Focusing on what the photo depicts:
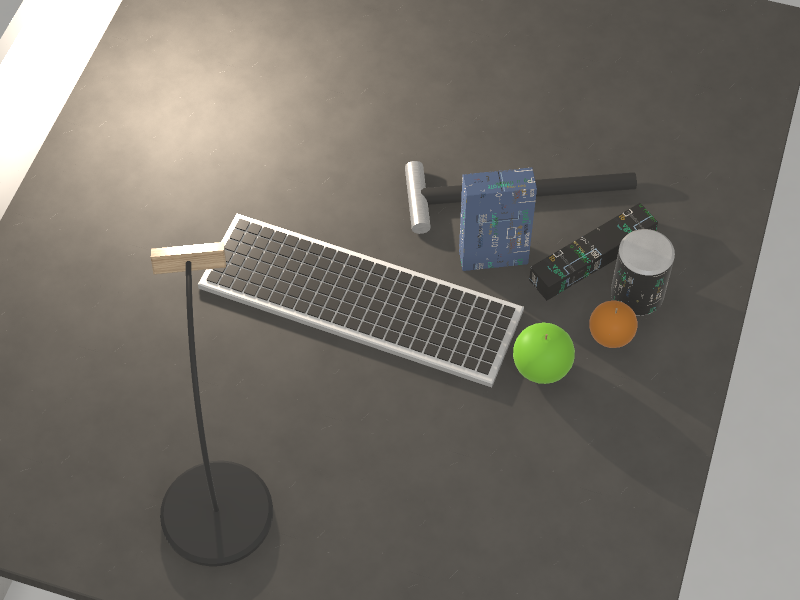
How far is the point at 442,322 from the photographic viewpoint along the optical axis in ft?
6.985

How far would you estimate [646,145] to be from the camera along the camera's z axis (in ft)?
7.579

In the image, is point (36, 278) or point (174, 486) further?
point (36, 278)

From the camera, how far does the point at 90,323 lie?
84.69 inches

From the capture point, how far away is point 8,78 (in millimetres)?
2152

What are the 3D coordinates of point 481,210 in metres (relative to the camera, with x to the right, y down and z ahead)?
(0.108, -0.119, 2.073)

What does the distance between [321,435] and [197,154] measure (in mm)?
504

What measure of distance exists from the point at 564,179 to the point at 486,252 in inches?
7.11

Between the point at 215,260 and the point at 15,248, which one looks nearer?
the point at 215,260

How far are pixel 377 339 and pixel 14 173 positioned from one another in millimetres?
590

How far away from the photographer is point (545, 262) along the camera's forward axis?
2.157m

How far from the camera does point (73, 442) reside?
2.054m

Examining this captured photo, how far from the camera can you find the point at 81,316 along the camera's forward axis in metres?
2.157

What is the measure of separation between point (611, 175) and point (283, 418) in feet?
1.957

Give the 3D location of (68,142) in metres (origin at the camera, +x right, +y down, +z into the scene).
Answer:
(-0.492, -0.234, 2.319)

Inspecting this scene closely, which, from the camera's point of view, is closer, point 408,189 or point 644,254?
point 644,254

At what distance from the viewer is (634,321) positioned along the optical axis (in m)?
2.092

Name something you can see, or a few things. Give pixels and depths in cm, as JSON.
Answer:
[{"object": "can", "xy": [642, 270], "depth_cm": 206.2}, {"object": "hammer", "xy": [545, 188], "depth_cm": 224.2}]
